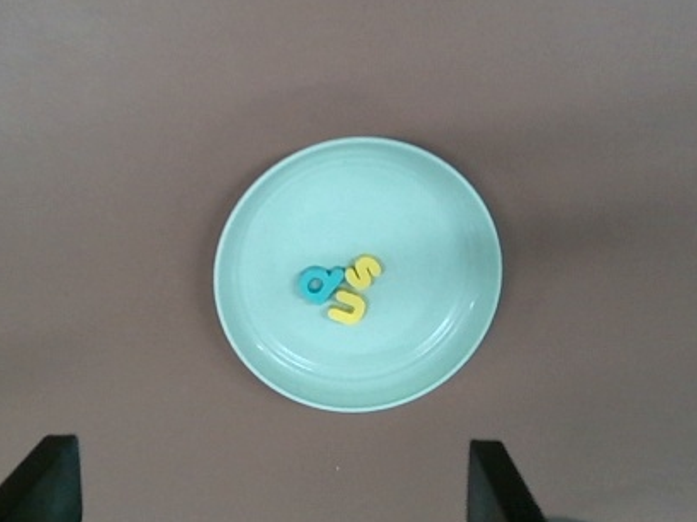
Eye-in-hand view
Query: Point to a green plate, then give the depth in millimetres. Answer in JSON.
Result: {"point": [363, 195], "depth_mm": 459}
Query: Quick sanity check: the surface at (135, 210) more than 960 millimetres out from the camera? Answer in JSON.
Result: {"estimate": false}
